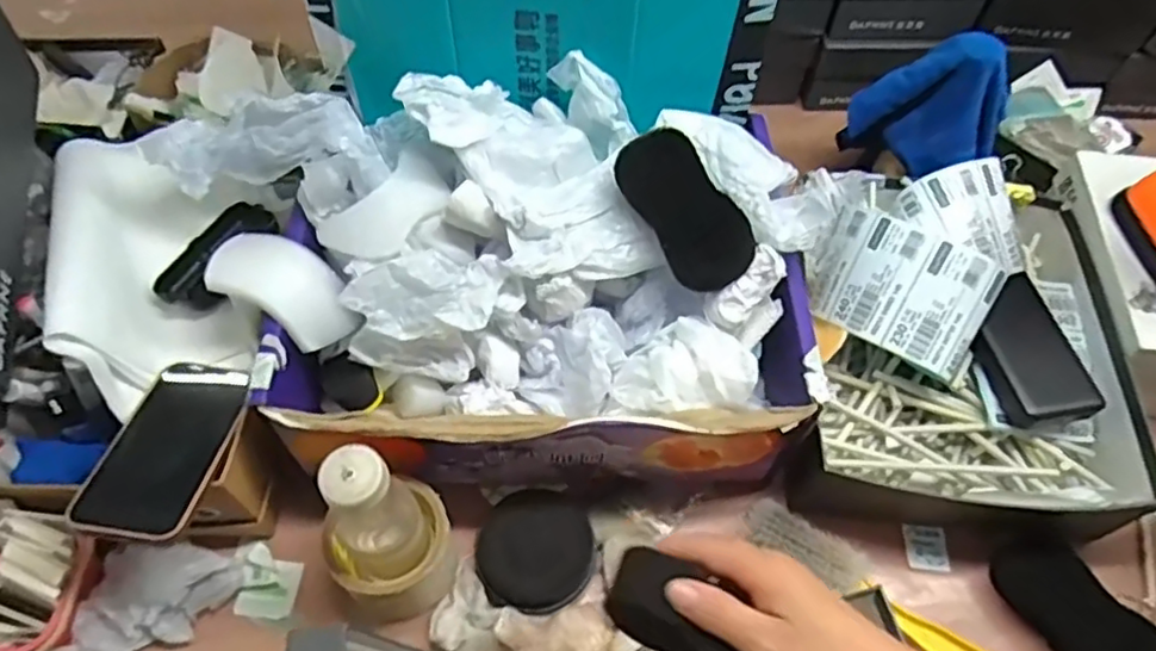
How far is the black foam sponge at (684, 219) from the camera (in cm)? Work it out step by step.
Edges: (640, 135), (733, 281)
Physical span ≈ 12.8 cm
Span in pixels = √((733 − 640)² + (281 − 135)²) = 173 px
Focal length ≈ 760 px
Distance from the camera = focal length × physical span / span in pixels = 760 × 12.8 / 173 = 56.2 cm
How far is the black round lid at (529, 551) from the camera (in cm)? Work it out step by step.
Edges: (536, 489), (536, 615)
Physical span ≈ 10.0 cm
Span in pixels = 615 − 489 = 126 px
Distance from the camera = focal length × physical span / span in pixels = 760 × 10.0 / 126 = 60.3 cm
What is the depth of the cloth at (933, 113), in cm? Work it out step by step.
Edges: (848, 105), (1006, 105)
Physical span ≈ 15.1 cm
Span in pixels = 1006 − 848 = 158 px
Distance from the camera = focal length × physical span / span in pixels = 760 × 15.1 / 158 = 72.6 cm
